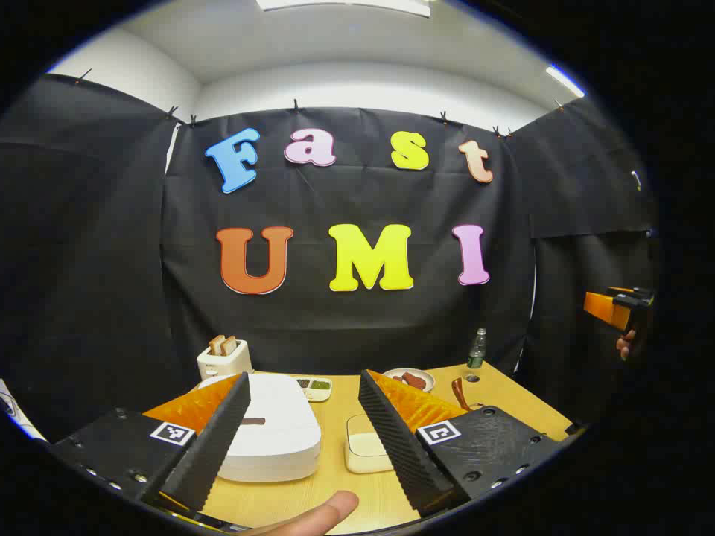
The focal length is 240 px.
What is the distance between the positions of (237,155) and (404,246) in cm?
84.4

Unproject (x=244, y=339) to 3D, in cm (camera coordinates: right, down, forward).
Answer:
(-43.2, 32.4, 81.3)

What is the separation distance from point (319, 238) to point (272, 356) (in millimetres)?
562

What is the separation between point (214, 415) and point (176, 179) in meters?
1.107

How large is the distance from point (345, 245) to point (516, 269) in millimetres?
847

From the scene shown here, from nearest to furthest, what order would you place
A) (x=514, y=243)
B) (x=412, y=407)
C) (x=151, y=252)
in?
1. (x=412, y=407)
2. (x=151, y=252)
3. (x=514, y=243)

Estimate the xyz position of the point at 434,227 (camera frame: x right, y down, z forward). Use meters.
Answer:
(0.336, -0.195, 0.971)

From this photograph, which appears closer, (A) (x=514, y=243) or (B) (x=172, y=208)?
(B) (x=172, y=208)

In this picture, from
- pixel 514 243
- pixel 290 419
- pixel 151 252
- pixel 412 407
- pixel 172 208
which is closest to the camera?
pixel 412 407

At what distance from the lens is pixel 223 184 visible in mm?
827

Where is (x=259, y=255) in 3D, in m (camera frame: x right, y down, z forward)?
(-0.374, -0.056, 0.855)

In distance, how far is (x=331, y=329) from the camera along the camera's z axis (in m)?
0.880

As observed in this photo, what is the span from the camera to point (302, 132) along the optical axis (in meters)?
0.884

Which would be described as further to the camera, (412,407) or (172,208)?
(172,208)

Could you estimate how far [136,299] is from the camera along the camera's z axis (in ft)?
1.892

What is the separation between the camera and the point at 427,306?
0.937 meters

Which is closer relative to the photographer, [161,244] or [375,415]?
[375,415]

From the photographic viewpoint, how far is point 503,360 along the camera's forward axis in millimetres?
982

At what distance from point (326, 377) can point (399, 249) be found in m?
0.623

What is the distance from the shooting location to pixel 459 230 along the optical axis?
38.15 inches

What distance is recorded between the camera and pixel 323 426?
1.556 ft

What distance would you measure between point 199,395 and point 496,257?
3.843 ft

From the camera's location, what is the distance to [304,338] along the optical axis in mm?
860
